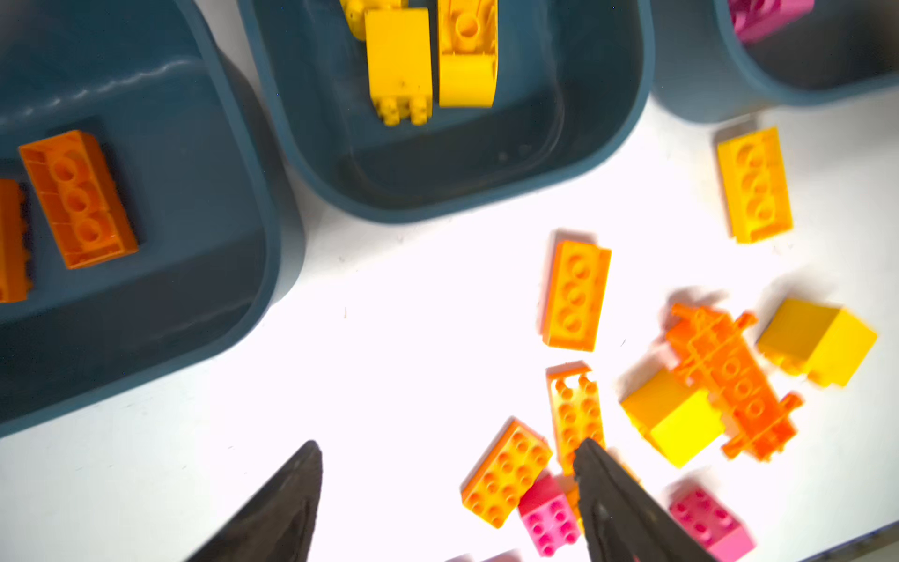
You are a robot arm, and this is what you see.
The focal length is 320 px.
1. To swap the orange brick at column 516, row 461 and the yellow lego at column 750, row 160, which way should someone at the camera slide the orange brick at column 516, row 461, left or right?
right
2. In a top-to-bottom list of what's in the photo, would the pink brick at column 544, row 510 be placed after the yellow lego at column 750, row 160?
yes
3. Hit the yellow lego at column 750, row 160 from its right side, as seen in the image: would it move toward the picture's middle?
yes
